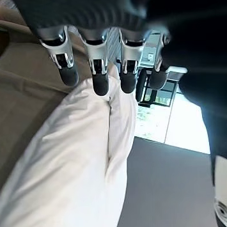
dist the surface at (50, 203) to the surface at (75, 91)? Roughly is fine. Answer: Close to 240 millimeters.
dist the surface at (106, 90) to the surface at (81, 185)? Roughly is fine. Answer: Close to 309 millimeters.
dist the surface at (177, 12) to the surface at (223, 167)? Roughly is fine. Answer: Close to 60 millimeters.
Estimate the distance from the camera to the surface at (95, 145). Roughly is fine. Answer: Estimated at 467 millimeters.
Looking at this photo, what's the depth of the surface at (75, 91)? Roughly is fine. Answer: It's about 465 millimeters away.
Tell me if the surface at (50, 203) is nearer to the camera than 500 millimeters. (yes/no) Answer: Yes.
